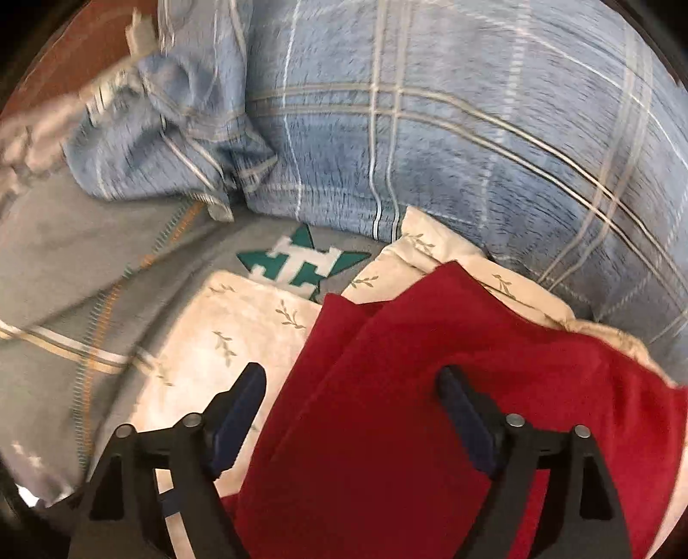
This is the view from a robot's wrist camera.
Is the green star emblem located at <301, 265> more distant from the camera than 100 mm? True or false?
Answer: true
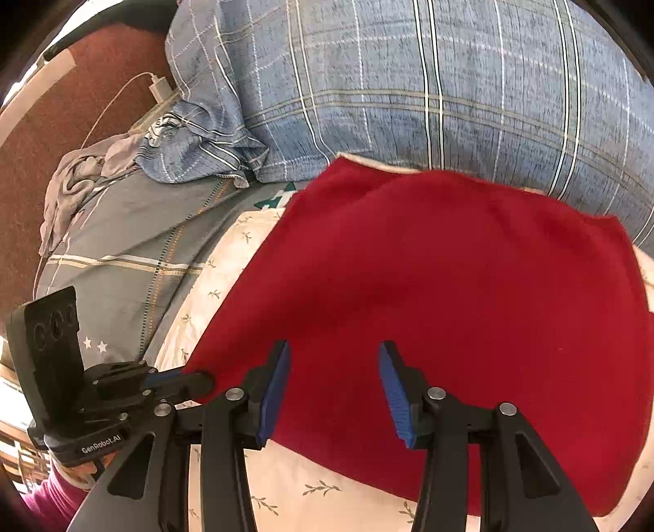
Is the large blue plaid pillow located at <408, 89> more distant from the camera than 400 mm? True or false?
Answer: false
